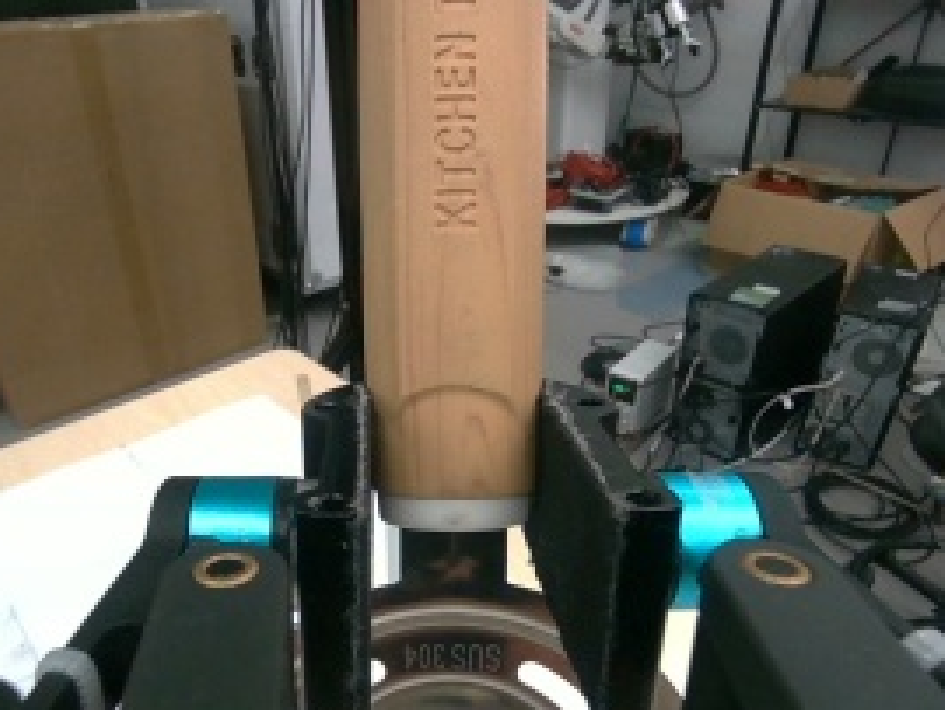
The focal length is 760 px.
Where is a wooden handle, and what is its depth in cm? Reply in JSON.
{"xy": [449, 50], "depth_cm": 9.3}
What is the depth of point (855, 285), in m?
1.58
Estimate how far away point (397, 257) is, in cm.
9.8
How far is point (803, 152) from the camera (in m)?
2.85
